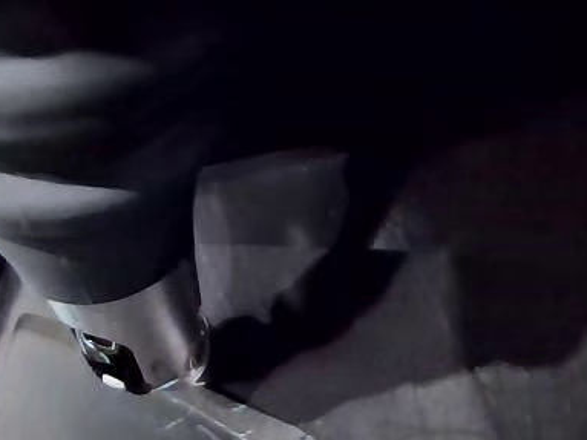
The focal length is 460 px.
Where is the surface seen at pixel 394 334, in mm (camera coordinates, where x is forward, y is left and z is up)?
(87, -18, -21)

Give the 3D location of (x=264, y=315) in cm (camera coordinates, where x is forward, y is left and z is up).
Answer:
(10.1, 0.7, -2.1)

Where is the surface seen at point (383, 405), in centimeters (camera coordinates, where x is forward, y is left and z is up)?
(8.3, -1.6, -3.3)

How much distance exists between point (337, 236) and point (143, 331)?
0.139 ft

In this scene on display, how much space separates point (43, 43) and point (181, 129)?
0.057 feet

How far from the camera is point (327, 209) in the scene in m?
0.098

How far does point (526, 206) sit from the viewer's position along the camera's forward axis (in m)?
0.079

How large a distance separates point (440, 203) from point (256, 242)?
0.041 m

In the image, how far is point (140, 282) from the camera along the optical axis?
71mm

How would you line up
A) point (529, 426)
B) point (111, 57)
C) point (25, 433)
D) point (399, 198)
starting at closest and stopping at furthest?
point (111, 57) → point (529, 426) → point (399, 198) → point (25, 433)

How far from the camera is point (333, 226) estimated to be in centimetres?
9.7

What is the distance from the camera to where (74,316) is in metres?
0.074

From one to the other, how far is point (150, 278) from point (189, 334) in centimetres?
2.1

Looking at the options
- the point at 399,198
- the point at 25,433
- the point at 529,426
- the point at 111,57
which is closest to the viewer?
the point at 111,57

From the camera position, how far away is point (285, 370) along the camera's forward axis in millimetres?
95

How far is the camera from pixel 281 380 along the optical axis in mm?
95

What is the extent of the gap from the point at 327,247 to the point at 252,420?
1.50 inches

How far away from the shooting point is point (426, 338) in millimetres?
84

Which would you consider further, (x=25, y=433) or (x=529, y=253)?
(x=25, y=433)

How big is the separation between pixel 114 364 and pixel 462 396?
6.2cm

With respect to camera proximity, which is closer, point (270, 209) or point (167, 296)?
point (167, 296)

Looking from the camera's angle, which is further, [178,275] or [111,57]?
[178,275]

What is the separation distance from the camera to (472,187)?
0.086m
